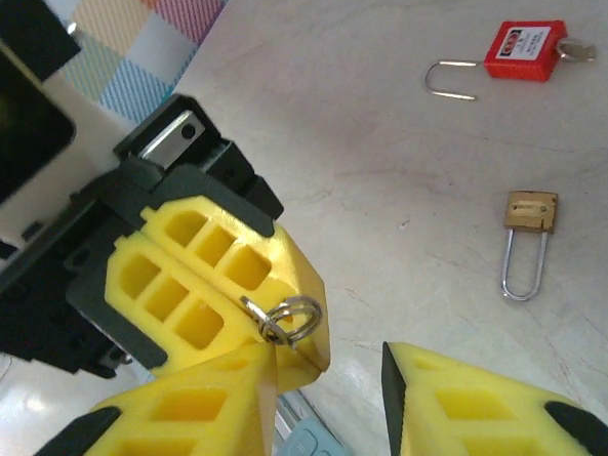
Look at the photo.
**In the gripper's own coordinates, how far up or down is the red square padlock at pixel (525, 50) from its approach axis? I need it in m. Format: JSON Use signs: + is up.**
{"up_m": 0.05}

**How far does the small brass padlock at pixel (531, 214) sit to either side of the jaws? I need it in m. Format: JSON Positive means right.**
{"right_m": 0.13}

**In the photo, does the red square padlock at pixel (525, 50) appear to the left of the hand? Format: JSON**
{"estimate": false}

